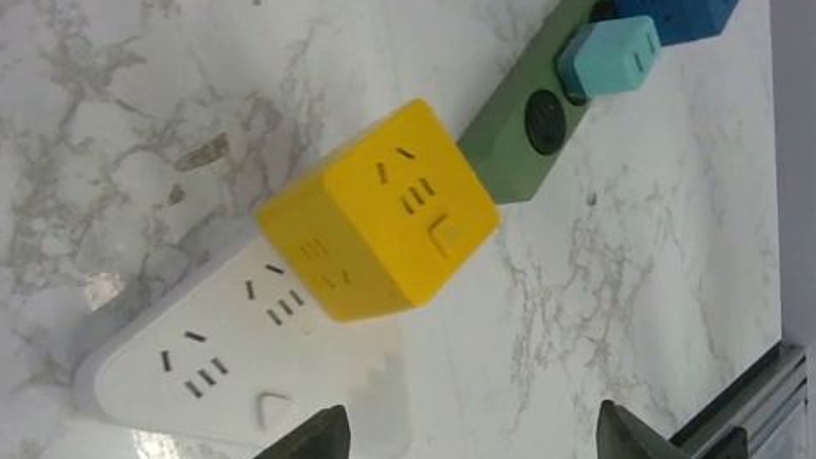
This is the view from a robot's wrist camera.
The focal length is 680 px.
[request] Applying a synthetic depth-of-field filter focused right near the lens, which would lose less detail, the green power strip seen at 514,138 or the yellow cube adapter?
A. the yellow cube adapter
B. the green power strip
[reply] A
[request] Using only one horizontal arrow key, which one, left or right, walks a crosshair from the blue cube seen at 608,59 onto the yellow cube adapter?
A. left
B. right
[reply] A
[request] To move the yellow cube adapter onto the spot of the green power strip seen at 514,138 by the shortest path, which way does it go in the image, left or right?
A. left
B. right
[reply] B
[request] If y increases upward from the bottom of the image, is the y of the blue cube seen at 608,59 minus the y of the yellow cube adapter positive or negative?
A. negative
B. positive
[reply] B
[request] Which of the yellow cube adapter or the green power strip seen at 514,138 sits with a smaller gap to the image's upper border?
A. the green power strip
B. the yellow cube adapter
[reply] A
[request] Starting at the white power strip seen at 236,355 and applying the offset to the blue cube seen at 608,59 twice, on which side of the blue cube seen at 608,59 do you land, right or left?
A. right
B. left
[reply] A
